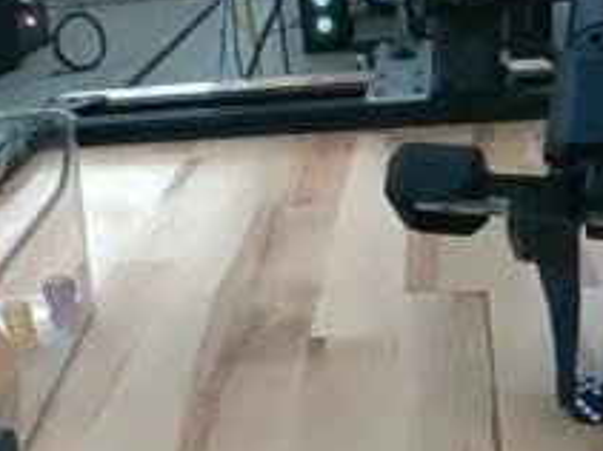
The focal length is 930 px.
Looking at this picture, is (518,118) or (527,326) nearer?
(527,326)

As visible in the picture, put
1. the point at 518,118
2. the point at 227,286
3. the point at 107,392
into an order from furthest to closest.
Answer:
the point at 518,118, the point at 227,286, the point at 107,392

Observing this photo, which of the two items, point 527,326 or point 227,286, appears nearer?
point 527,326

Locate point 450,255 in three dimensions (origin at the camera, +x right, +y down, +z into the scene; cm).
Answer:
(8.3, 1.8, 52.5)

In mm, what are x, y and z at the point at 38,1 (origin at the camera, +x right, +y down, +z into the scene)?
(-1344, -1135, 4776)

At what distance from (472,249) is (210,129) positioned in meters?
0.313

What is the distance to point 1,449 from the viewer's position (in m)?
0.098

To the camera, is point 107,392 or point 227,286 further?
point 227,286

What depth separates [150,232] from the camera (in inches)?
23.68

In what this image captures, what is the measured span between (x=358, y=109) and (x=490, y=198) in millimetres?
357

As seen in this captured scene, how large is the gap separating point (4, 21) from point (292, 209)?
4435 millimetres

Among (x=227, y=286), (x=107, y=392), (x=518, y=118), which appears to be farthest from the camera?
(x=518, y=118)

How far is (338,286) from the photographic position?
1.658 ft

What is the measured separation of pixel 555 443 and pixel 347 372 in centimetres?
10.3

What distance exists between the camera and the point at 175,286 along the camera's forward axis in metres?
0.526

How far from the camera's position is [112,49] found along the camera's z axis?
15.226ft

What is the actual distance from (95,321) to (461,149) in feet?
0.717

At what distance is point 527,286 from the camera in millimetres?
483

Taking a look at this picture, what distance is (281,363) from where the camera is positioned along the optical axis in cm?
43.5

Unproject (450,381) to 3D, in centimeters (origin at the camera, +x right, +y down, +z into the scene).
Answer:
(6.6, 6.9, 40.9)

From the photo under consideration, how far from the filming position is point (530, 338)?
1.428ft

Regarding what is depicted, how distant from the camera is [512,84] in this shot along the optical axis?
742 mm

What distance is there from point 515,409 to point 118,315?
0.223 meters
